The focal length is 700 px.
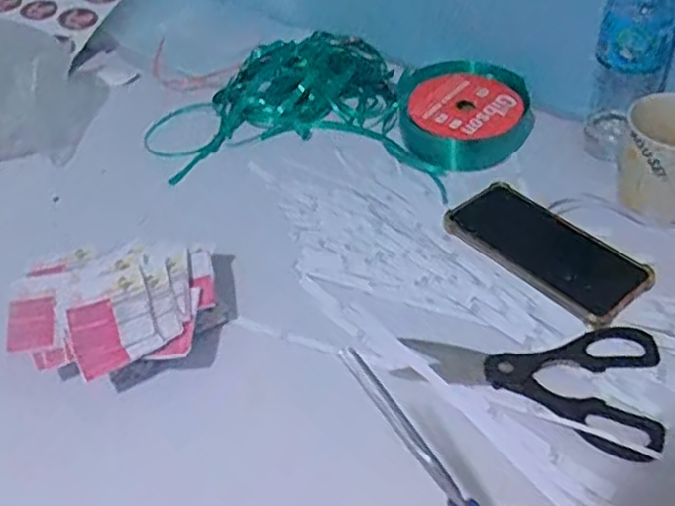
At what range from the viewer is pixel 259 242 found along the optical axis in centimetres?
63.6

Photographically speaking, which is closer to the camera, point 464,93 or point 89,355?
point 89,355

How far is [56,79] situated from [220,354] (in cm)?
44.8

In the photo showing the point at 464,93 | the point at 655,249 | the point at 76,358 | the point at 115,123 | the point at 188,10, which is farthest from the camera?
the point at 188,10

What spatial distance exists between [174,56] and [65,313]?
1.485 feet

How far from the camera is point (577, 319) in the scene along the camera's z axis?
1.763 ft

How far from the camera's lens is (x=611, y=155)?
67.4 cm

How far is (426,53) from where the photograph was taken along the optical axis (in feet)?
2.674

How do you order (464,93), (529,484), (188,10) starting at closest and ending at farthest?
(529,484), (464,93), (188,10)

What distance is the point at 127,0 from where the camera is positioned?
94.1 centimetres

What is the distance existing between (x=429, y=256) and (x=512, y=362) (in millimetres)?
126

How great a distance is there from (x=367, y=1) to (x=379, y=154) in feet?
0.732

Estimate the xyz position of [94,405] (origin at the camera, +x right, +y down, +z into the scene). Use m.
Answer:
(-0.184, 0.116, 0.541)

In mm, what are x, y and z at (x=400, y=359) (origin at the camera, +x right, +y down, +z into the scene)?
(48, 80, 528)

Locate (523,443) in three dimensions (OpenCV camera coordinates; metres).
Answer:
(0.126, 0.129, 0.476)

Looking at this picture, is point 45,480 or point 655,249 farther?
point 655,249

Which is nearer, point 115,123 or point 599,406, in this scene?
point 599,406

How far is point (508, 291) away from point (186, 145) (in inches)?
14.93

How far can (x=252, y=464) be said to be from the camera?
0.498 metres

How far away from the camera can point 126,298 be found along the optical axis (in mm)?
541

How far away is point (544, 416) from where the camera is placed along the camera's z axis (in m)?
0.486

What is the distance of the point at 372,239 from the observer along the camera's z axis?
0.626 metres

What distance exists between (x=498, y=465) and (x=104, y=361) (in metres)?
0.283
